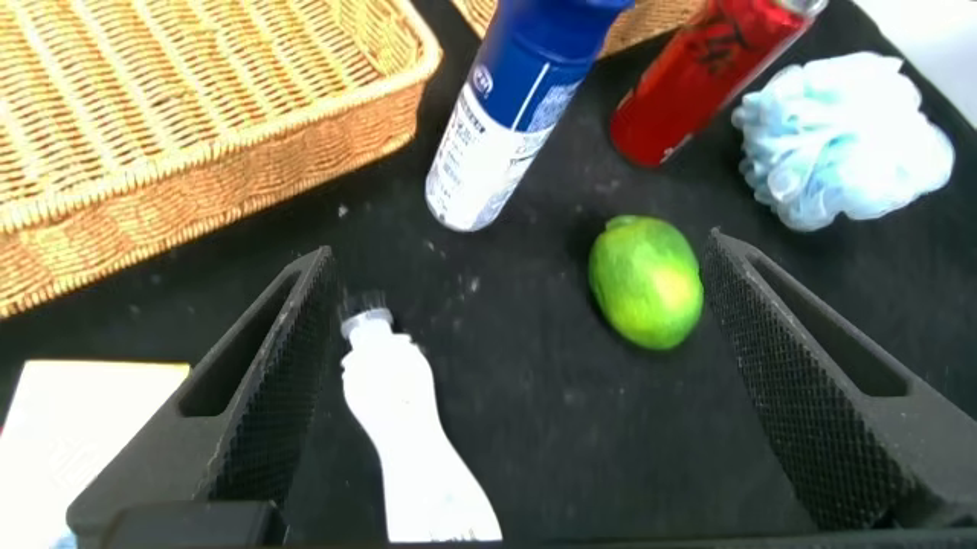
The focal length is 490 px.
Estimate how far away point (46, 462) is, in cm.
19.4
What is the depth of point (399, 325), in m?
0.28
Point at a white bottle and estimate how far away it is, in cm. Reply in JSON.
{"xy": [435, 502], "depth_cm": 21.5}
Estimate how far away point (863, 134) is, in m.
0.34
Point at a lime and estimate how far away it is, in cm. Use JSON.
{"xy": [646, 284], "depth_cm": 27.6}
